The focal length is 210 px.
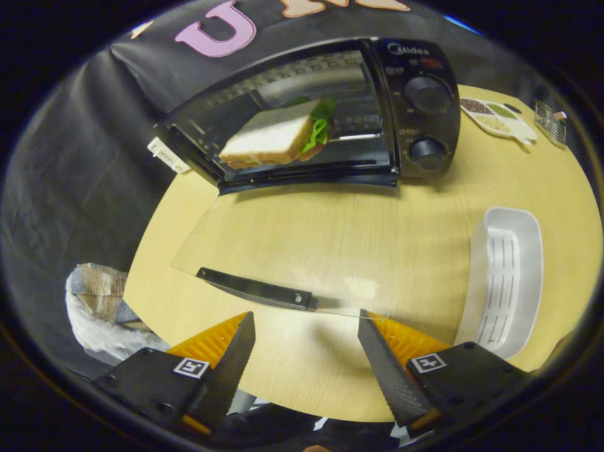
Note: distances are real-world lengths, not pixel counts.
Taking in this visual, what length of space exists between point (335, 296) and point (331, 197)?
135 millimetres

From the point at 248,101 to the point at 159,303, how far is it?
48.9cm

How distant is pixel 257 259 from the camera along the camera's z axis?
251mm

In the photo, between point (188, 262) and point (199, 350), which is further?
point (188, 262)

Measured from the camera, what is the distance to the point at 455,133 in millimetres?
120

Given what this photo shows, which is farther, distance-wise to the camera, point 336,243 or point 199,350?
point 336,243

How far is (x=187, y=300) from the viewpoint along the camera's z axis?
0.884 feet

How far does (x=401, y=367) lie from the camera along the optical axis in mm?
61

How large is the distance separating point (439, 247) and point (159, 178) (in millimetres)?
900

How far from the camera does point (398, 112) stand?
0.127 meters

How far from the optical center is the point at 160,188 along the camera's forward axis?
684mm

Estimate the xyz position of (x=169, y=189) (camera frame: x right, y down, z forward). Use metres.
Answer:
(-0.410, -0.135, 0.537)

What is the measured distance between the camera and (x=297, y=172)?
0.248 metres

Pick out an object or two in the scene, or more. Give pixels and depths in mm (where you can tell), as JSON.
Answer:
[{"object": "clear little box", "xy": [552, 119]}, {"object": "round wooden table", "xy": [310, 377], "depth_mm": 149}, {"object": "white tray", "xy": [505, 277]}, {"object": "black toaster oven", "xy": [417, 106], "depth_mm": 112}]

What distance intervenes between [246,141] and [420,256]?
0.217 meters

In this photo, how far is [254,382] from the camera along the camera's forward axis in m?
0.164

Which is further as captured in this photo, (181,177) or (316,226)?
(181,177)

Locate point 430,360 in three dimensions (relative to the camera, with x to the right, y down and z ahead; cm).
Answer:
(5.4, 6.5, 5.6)
